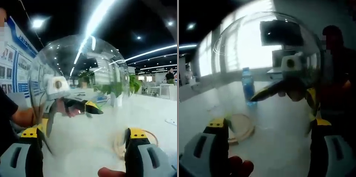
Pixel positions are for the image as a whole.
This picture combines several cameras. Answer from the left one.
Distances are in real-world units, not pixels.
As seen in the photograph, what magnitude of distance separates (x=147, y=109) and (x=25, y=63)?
2.674 m

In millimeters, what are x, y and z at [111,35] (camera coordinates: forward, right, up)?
(2365, 883, 1985)

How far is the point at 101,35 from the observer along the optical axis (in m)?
2.381

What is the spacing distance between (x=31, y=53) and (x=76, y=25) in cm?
176.6

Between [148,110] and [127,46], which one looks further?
[127,46]

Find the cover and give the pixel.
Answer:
[80,74]

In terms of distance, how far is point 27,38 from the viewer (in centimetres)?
147.9

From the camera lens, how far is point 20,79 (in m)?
1.360

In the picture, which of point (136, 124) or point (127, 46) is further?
point (127, 46)

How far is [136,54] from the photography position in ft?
11.055

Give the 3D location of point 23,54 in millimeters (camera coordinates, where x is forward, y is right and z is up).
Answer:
(1426, -1775, 971)

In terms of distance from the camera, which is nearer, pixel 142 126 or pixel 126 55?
pixel 142 126

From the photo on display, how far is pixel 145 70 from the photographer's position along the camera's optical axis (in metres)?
4.602

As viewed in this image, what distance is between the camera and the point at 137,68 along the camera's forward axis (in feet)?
16.358

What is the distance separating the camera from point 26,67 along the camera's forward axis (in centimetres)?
168.4

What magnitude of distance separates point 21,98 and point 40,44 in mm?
2543

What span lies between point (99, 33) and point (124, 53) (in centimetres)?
195.8

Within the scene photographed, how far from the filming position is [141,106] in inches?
21.47
